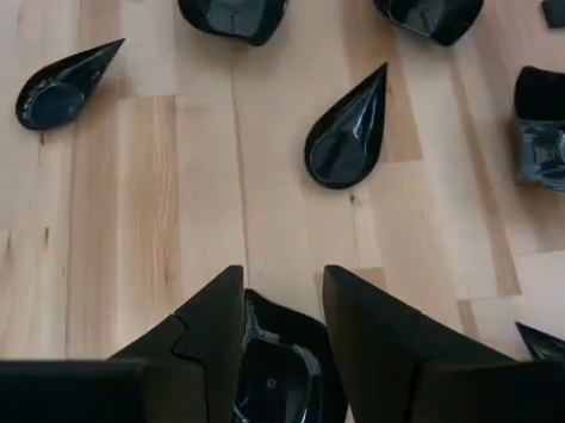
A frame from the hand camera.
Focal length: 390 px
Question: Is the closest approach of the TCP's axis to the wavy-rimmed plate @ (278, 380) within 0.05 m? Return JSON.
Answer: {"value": false}

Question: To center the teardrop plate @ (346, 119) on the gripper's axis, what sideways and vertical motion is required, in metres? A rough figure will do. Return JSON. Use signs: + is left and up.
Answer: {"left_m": -0.06, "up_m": 0.03}

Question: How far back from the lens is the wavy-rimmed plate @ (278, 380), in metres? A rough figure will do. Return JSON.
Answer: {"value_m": 0.23}

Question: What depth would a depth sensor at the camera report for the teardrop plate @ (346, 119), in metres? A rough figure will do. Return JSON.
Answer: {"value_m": 0.27}

